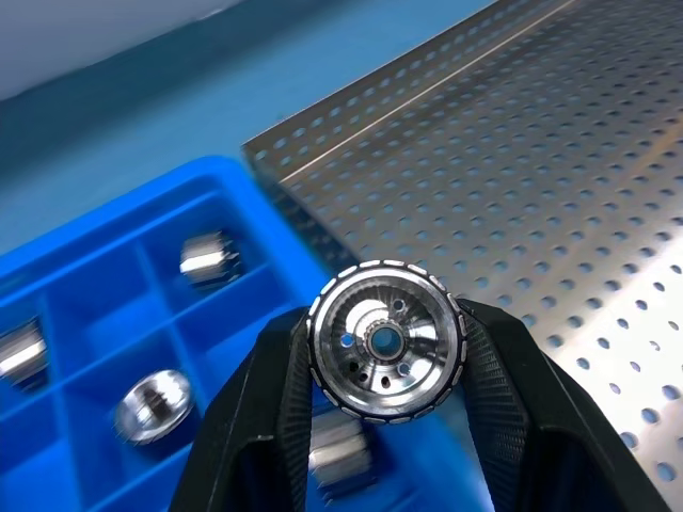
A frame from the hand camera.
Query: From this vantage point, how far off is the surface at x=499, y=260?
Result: 9.7 inches
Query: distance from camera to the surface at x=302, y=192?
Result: 11.8 inches
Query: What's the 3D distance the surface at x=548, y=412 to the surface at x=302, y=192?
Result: 10.0 inches
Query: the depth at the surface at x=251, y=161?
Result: 11.8 inches
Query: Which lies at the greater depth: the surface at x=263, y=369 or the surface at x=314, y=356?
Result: the surface at x=314, y=356
